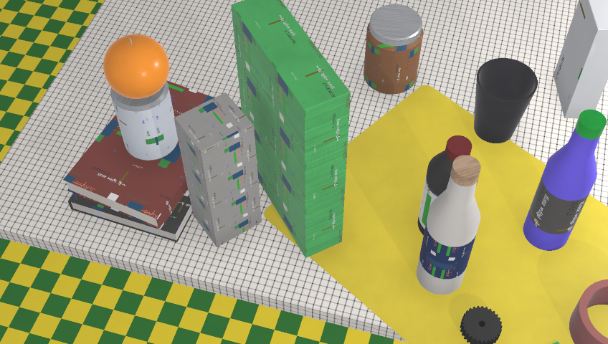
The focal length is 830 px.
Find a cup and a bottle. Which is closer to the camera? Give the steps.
Cup: pixel (503, 85), depth ≈ 119.2 cm
Bottle: pixel (450, 230), depth ≈ 94.0 cm
Comparison: 94.0 < 119.2
Closer to the camera: bottle
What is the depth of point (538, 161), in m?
1.182
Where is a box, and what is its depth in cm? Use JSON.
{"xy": [220, 168], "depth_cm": 97.8}
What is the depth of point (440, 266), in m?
1.000
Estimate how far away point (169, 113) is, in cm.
108.5
